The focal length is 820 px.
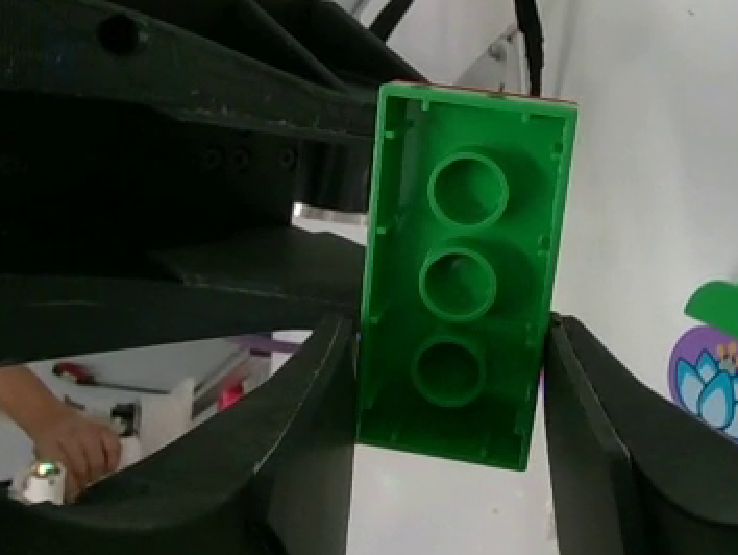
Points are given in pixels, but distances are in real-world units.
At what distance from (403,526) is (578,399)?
0.524 metres

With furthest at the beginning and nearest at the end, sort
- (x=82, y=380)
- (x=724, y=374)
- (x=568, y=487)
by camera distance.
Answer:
(x=82, y=380)
(x=724, y=374)
(x=568, y=487)

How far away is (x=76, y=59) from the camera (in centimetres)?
16.1

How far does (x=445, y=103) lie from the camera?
0.129 m

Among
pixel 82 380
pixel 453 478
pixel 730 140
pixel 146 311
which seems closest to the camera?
pixel 146 311

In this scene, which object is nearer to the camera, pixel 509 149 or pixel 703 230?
pixel 509 149

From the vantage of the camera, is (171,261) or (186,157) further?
(186,157)

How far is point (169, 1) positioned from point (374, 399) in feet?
0.340

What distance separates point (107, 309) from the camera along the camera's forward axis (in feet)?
0.591

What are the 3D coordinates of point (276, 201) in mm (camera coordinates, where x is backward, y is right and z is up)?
(-228, -25, 21)

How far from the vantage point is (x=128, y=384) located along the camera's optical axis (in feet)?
4.116

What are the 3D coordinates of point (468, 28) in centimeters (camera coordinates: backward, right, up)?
(-60.7, 7.5, 18.9)

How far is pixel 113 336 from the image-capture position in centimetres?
18.2

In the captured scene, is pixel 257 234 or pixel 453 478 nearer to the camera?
pixel 257 234

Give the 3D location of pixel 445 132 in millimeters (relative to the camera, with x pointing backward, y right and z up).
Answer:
(-132, 12, 24)

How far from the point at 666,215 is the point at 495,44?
220mm

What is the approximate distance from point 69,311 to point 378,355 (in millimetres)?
73

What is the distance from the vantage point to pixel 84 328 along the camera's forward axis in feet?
0.594

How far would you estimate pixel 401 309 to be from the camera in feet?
0.462

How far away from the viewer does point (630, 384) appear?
10.3 centimetres

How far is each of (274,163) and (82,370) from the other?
112.1 cm

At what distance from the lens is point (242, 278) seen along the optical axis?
0.181 meters

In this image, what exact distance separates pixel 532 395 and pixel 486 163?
1.60 inches
